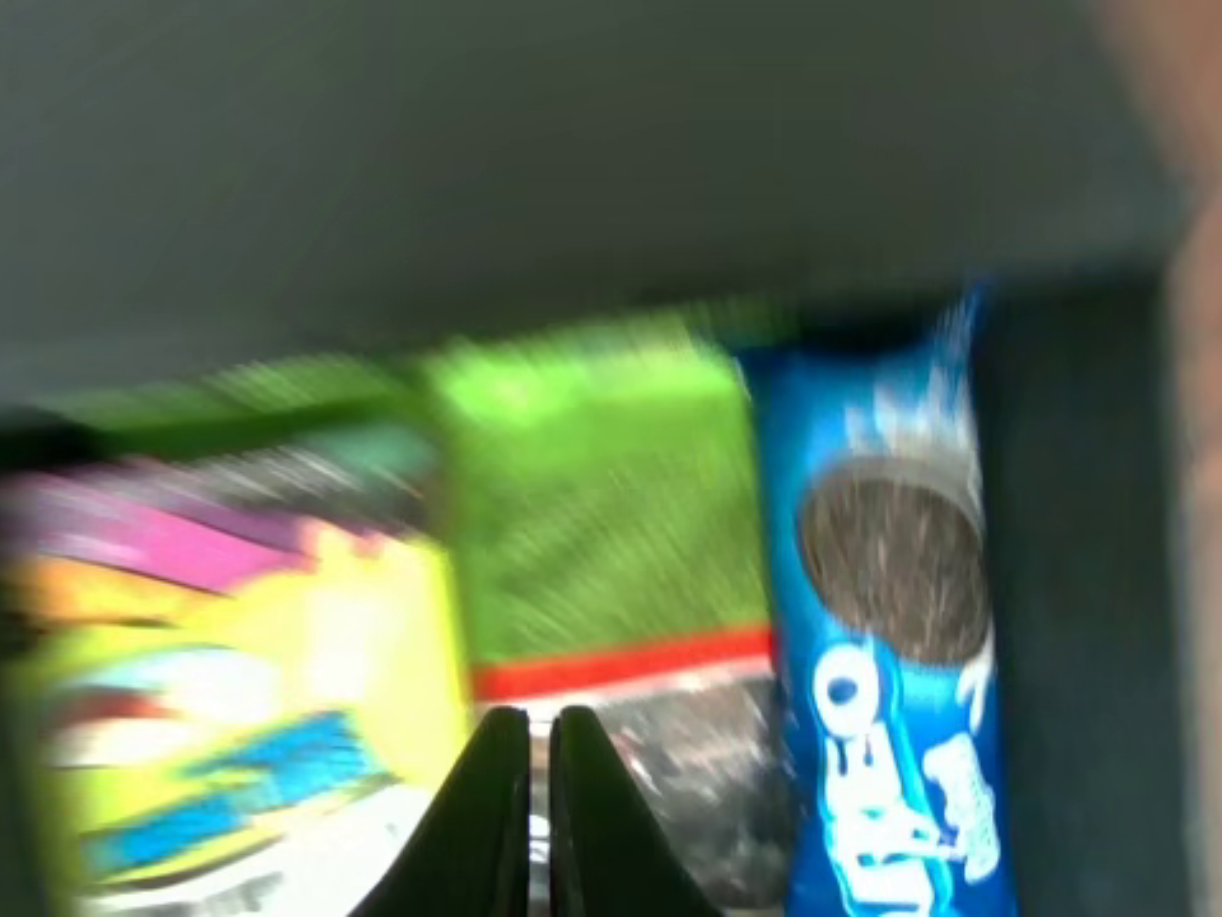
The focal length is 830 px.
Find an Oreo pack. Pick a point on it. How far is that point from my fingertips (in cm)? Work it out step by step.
Where the fingertips would meet: pixel (526, 753), depth ≈ 9.5 cm
Oreo pack: pixel (869, 462), depth ≈ 14.9 cm
Ahead = object depth − fingertip depth = 14.9 − 9.5 = 5.4 cm
Right of the fingertips ≈ 6.1 cm
Down from the fingertips ≈ -3.3 cm
Straight-line distance = √(ahead² + right² + down²) = √(5.4² + 6.1² + (-3.3)²) = 8.8 cm
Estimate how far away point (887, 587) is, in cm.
15.1
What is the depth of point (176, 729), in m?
0.143
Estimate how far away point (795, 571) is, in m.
0.157
